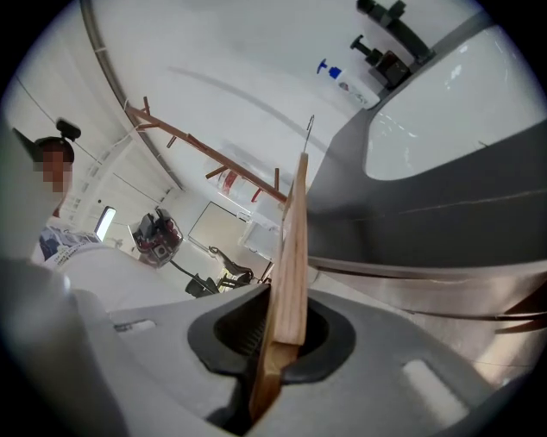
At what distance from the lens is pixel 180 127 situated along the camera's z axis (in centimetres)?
82.6

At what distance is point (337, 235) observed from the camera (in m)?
0.148

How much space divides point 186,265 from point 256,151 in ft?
10.605

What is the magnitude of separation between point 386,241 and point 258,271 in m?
2.683

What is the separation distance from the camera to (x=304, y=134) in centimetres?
50.0

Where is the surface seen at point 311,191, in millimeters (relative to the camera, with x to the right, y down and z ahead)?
(99, -69, 324)

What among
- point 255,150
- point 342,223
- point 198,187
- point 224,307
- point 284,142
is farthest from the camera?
point 198,187

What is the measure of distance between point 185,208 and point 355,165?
3.552m

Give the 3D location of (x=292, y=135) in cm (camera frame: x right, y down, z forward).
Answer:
(8.7, -37.8, 53.1)

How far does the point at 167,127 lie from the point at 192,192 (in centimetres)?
303.5

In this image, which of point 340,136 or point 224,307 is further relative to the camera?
point 340,136

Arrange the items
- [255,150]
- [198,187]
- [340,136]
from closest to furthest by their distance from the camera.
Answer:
1. [340,136]
2. [255,150]
3. [198,187]

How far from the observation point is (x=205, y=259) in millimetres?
2840

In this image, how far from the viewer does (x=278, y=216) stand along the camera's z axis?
80.7 centimetres

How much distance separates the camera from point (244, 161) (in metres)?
0.863

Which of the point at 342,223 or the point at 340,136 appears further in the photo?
the point at 340,136

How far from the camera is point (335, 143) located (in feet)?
1.205

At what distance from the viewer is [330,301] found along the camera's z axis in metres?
0.074

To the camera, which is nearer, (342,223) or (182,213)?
(342,223)

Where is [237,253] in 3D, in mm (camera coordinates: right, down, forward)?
(-735, 726, 2568)

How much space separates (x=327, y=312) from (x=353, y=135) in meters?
0.366

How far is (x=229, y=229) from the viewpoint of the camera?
2.665 meters

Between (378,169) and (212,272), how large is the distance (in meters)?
3.395
